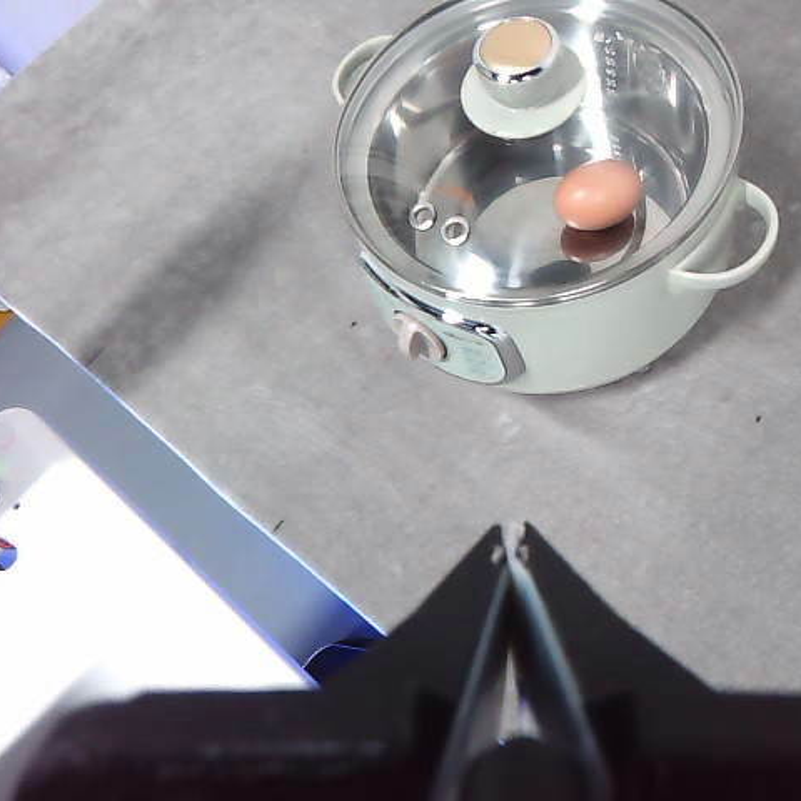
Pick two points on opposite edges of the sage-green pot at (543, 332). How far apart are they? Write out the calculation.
Real size ≈ 22.4 cm
Edges: (357, 242), (741, 129)
Size in the image = √((741 - 357)² + (242 - 129)²) = 400 px
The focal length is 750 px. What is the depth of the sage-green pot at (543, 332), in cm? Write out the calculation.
Distance = focal length · real size / size in the image = 750 · 22.4 / 400 = 42.0 cm
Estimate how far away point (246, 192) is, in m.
0.638
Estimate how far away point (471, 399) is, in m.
0.531
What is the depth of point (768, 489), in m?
0.473
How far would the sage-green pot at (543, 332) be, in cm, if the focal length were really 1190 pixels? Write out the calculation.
Distance = focal length · real size / size in the image = 1190 · 22.4 / 400 = 66.6 cm
